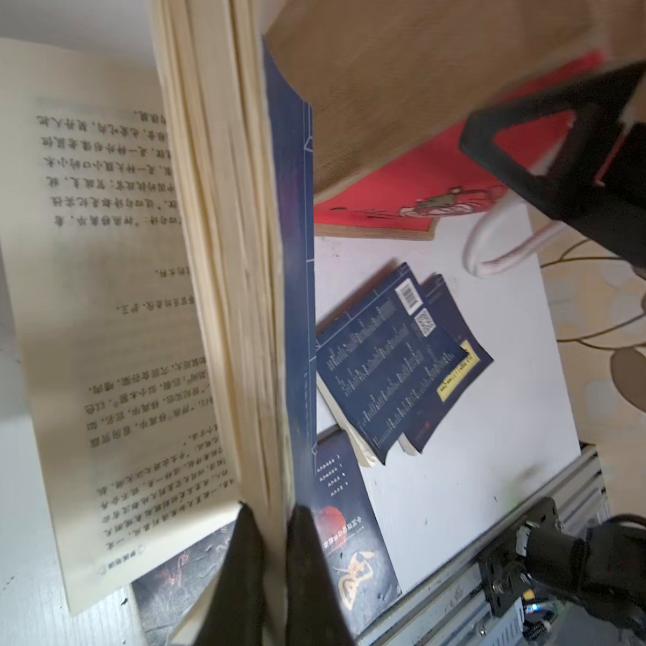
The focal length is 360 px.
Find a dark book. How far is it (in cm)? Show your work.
Position in the image: (386, 355)
Endpoints: (348, 310), (428, 430)
Apparent span = sqrt((428 - 348)^2 + (430 - 310)^2) = 144 px
True span: about 16.0 cm
Depth = focal length * true span / apparent span = 360 * 16.0 / 144 = 40.0 cm
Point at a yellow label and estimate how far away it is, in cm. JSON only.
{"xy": [455, 378], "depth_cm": 43.4}
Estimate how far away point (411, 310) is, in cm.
41.4
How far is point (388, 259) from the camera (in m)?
0.438
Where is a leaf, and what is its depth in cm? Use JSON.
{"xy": [634, 375], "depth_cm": 60.6}
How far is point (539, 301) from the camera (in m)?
0.622
